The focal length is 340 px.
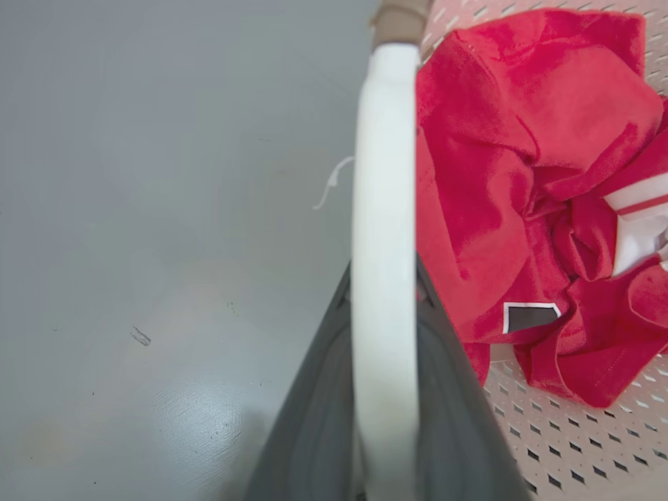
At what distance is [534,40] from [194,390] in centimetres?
44.7

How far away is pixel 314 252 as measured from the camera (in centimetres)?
42.0

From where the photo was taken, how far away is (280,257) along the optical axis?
1.363 ft

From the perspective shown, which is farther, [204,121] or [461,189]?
[204,121]

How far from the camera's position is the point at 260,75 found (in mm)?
399

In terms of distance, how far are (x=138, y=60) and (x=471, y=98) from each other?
0.403m

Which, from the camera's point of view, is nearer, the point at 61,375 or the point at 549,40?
the point at 549,40

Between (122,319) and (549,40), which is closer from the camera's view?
(549,40)

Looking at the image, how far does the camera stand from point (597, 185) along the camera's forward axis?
148 millimetres

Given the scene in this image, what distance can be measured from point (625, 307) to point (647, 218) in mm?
51

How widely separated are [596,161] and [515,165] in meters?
0.056

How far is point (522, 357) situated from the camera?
0.624ft

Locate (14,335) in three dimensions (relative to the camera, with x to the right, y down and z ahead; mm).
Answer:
(-335, 89, 381)

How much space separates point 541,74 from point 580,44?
0.099ft

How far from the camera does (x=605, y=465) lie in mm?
149

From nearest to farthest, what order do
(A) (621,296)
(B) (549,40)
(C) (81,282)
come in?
(B) (549,40) < (A) (621,296) < (C) (81,282)

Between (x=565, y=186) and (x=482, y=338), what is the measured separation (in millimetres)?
87

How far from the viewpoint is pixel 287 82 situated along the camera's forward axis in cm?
40.4

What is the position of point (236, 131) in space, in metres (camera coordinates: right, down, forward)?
(-0.111, -0.138, 0.400)

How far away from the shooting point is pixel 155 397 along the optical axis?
405 mm

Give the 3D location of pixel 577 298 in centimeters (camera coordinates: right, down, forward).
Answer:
(14.0, 2.8, 18.1)

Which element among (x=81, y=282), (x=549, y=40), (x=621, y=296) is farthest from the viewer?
(x=81, y=282)

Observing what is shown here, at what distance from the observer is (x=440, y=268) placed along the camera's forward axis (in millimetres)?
120
